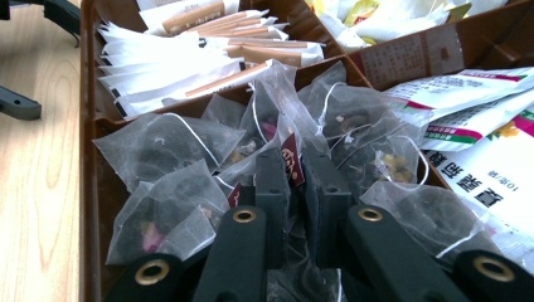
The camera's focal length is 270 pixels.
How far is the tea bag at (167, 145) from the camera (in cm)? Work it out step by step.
Physical span ≈ 5.4 cm
Edges: (107, 160), (237, 129)
Span in the image = √((237 − 107)² + (160 − 129)²) = 134 px
Depth = focal length × physical span / span in the image = 270 × 5.4 / 134 = 10.9 cm
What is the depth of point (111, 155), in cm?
10.8
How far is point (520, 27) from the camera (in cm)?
16.8
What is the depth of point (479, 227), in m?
0.07
